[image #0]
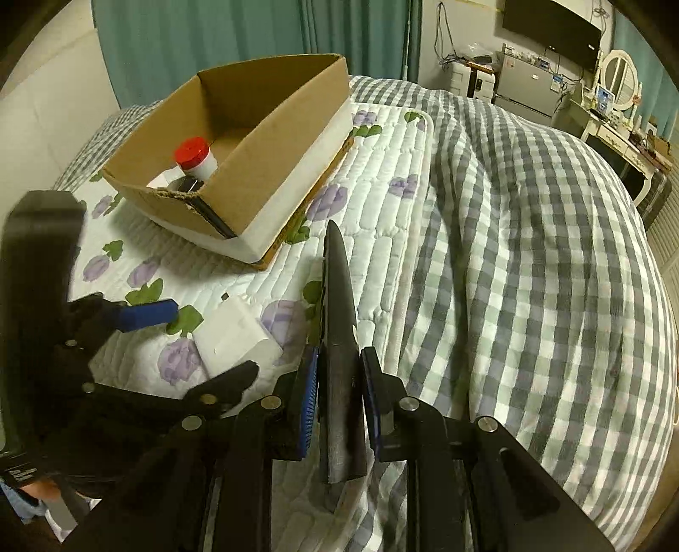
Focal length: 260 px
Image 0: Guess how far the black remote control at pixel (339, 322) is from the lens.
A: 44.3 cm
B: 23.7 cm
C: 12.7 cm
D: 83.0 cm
C: 12.7 cm
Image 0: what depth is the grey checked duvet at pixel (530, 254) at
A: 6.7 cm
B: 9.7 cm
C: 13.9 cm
C: 13.9 cm
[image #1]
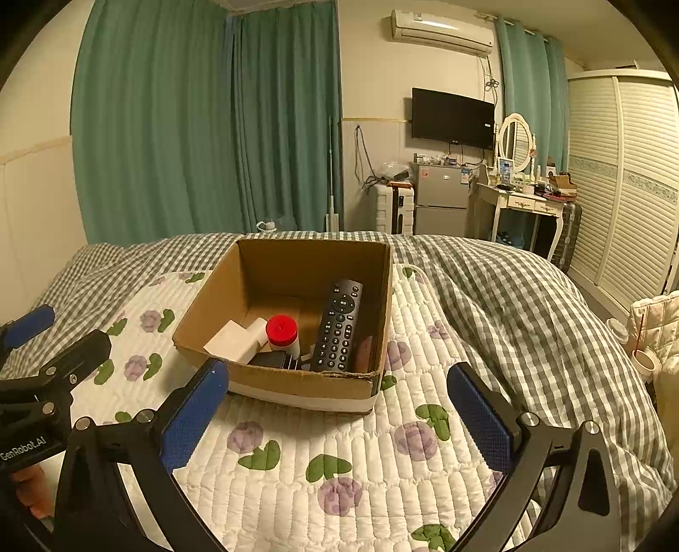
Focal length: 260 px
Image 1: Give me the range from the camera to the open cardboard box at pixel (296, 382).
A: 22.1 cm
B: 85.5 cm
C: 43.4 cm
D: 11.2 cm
A: 22.1 cm
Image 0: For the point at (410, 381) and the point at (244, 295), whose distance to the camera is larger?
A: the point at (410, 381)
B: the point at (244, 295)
B: the point at (244, 295)
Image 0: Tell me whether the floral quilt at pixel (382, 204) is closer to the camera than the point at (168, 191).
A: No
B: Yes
A: No
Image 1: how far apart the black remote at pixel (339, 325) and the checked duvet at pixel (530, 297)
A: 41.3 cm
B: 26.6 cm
B: 26.6 cm
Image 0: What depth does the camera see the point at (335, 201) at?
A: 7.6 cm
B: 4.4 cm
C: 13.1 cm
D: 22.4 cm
D: 22.4 cm
